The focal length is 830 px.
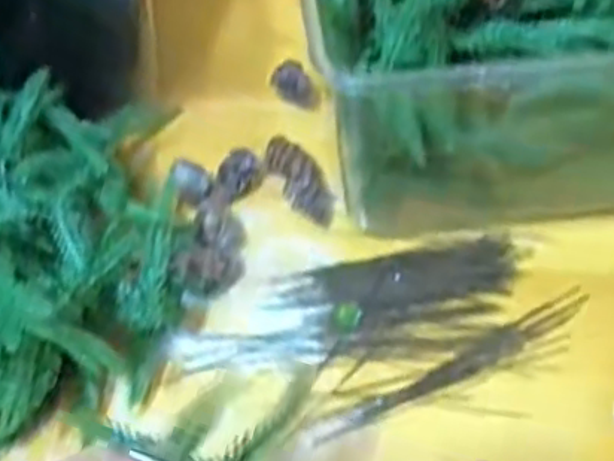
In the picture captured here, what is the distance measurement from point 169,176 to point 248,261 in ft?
0.260

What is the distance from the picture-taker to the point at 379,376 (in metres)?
0.439

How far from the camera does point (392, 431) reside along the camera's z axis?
419 mm

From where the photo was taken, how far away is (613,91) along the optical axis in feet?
1.367

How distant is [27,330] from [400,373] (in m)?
0.190

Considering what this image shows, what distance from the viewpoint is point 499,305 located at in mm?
469

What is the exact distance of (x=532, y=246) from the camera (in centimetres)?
49.1

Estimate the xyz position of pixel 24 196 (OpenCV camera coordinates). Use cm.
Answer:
(-14.0, -1.7, 41.5)

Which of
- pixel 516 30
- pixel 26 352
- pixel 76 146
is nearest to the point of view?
pixel 26 352

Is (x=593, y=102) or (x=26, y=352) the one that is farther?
(x=593, y=102)

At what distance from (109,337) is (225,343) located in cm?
6.4

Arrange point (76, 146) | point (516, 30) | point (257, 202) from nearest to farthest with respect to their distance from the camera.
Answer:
point (516, 30) → point (76, 146) → point (257, 202)

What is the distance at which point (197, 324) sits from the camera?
465 mm

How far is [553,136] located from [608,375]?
0.131 m

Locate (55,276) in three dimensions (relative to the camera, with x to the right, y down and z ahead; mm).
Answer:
(-120, 22, 398)

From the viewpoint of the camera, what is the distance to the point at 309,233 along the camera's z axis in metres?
0.500

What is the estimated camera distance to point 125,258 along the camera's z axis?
0.417 meters

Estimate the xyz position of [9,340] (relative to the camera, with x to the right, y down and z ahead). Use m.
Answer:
(-0.131, 0.049, 0.365)

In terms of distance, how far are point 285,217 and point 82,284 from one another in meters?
0.147

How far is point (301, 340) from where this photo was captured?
45.4cm

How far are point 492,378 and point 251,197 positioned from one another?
183mm

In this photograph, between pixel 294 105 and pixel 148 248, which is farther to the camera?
pixel 294 105
